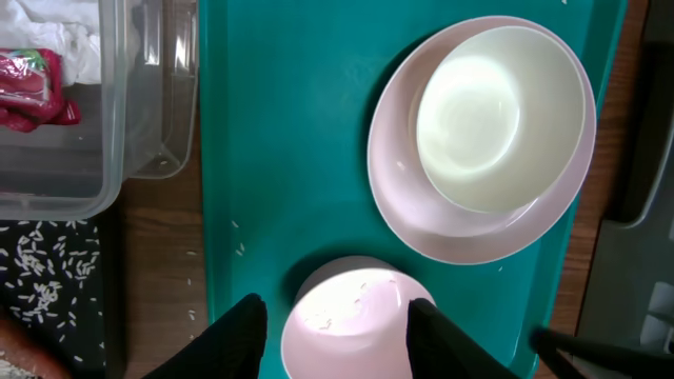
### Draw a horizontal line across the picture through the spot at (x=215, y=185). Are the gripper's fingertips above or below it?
below

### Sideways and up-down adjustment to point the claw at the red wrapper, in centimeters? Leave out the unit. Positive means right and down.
(-16.8, -4.0)

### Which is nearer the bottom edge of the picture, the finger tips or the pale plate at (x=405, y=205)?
the finger tips

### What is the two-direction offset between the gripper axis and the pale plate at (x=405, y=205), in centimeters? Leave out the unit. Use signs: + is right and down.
(+5.5, +6.0)

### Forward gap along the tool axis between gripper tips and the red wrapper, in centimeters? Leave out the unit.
11.9

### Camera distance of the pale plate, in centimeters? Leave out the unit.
27.5

